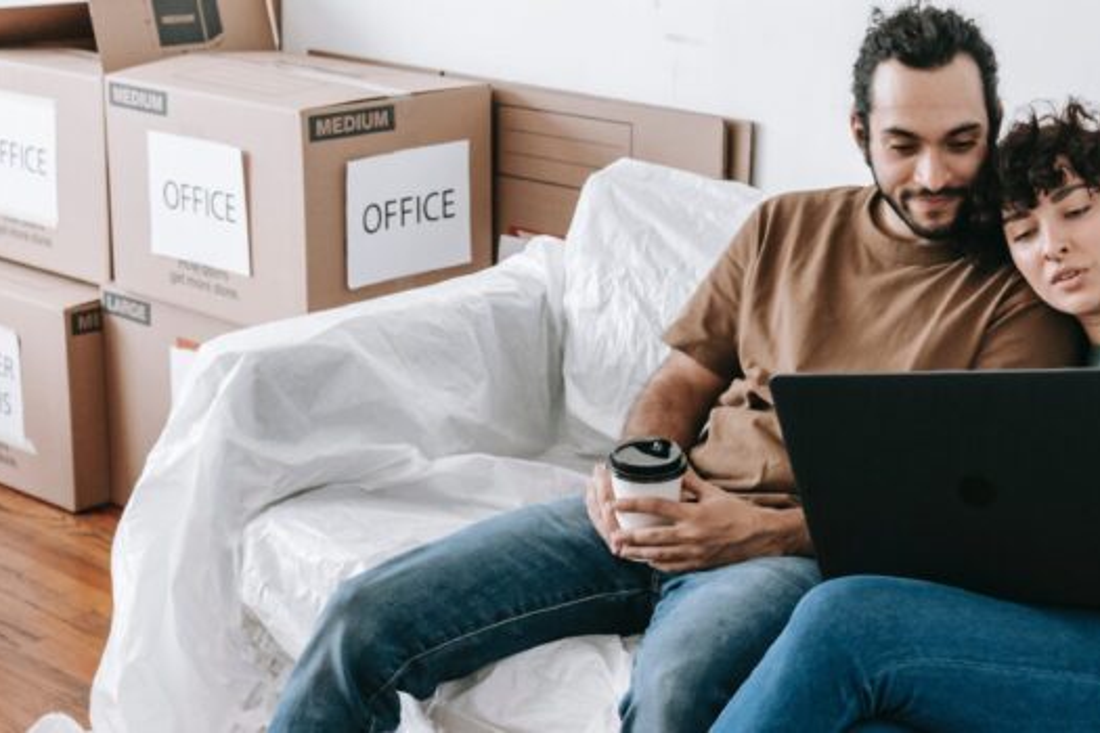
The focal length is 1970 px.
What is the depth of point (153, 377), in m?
3.035
